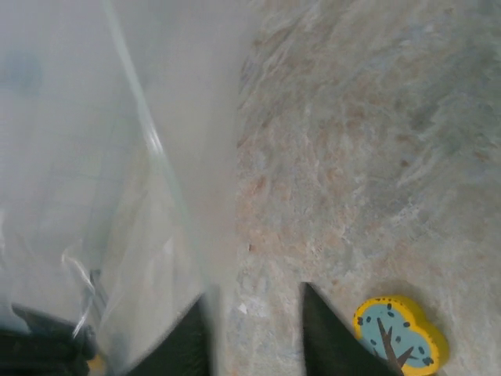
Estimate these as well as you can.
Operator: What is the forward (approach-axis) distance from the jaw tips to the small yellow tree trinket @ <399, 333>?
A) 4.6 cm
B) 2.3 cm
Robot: A
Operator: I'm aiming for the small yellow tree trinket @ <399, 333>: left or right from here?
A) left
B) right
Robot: B
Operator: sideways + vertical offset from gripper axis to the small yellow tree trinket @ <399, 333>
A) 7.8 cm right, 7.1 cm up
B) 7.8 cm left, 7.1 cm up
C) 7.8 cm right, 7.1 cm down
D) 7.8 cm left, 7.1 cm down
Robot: C
